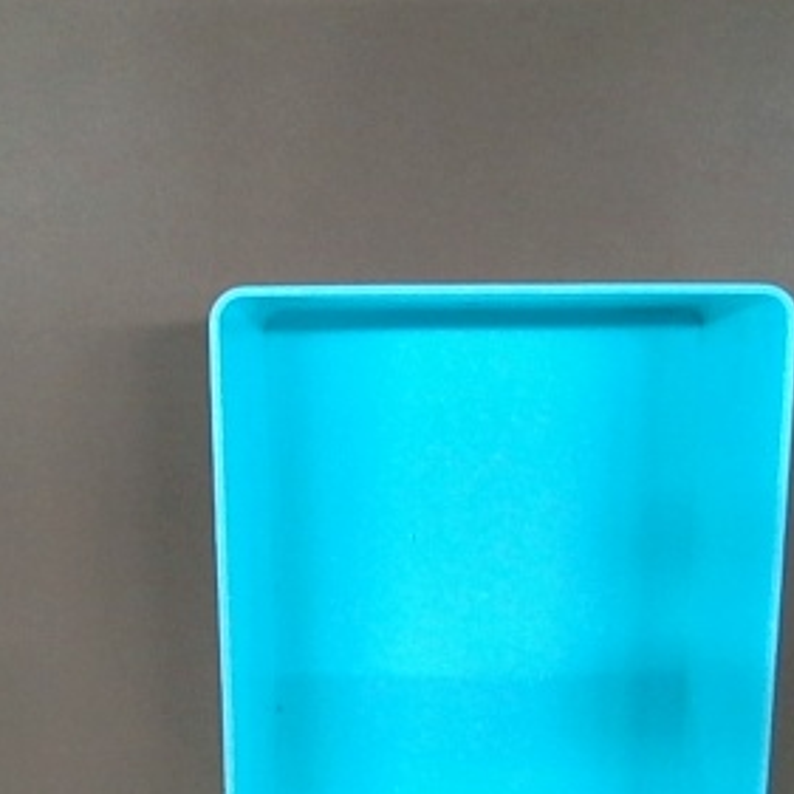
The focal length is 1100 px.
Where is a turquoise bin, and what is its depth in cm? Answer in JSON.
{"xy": [501, 501], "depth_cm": 55.8}
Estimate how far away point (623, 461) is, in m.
0.553
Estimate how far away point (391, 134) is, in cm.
53.3
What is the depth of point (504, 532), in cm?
56.0
